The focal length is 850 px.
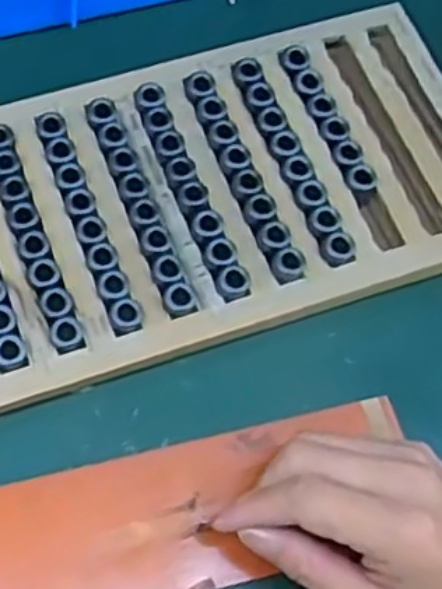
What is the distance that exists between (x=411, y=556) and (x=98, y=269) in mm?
203

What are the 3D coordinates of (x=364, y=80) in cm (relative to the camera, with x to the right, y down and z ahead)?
(8.5, -13.0, 52.8)

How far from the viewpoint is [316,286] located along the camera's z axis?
47.4 cm

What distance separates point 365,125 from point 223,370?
0.17 m

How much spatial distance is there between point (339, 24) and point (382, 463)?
0.28 metres

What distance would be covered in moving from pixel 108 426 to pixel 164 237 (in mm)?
104

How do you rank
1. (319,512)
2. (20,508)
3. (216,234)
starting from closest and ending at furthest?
(319,512) < (20,508) < (216,234)

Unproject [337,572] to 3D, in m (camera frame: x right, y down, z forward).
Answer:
(0.049, 0.120, 0.385)

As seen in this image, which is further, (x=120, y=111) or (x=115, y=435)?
(x=120, y=111)

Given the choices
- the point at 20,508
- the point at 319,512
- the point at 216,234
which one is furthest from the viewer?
the point at 216,234

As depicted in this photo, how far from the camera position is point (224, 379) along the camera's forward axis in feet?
1.55

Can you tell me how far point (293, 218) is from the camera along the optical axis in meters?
0.48

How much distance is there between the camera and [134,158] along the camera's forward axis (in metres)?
0.48

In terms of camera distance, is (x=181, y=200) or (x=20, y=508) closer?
(x=20, y=508)

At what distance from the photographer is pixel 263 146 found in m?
0.49

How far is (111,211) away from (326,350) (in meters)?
0.14

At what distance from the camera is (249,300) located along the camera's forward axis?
0.46 m

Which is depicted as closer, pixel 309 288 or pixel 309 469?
pixel 309 469

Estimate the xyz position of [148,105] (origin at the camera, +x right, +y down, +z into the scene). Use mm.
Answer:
(-42, -110, 492)

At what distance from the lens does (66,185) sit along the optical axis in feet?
1.53

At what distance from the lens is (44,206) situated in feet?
1.52

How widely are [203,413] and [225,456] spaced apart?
33 mm

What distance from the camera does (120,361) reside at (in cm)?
44.1
